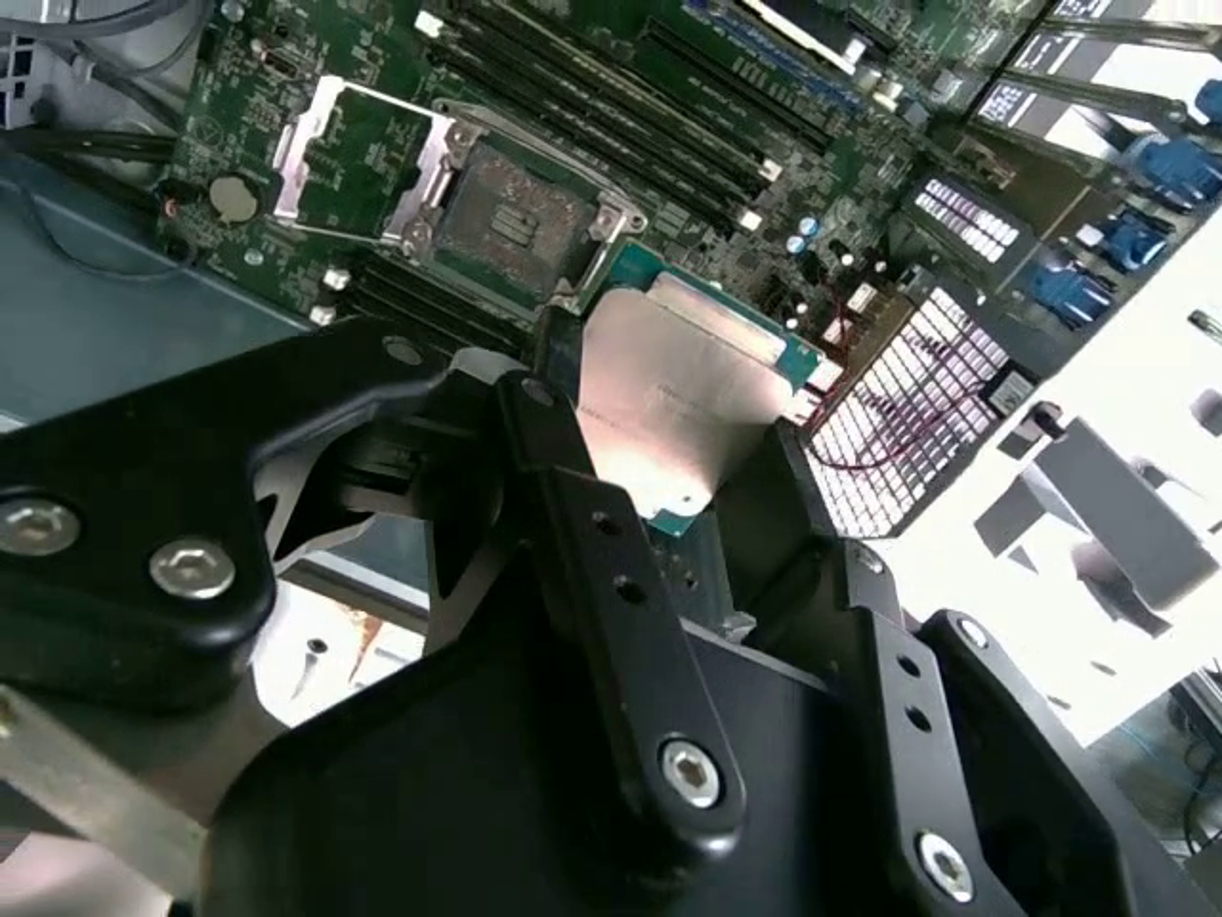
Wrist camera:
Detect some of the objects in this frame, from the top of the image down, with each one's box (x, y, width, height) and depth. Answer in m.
- green motherboard: [162, 0, 873, 350]; 0.326 m
- black RAM slot: [470, 6, 299, 193]; 0.314 m
- black RAM slot: [640, 17, 191, 136]; 0.297 m
- black RAM slot: [344, 256, 183, 101]; 0.361 m
- silver screw: [382, 336, 40, 31]; 0.105 m
- silver screw: [0, 499, 80, 57]; 0.060 m
- silver screw: [149, 539, 86, 61]; 0.063 m
- silver screw: [661, 739, 61, 69]; 0.063 m
- silver screw: [916, 833, 58, 71]; 0.067 m

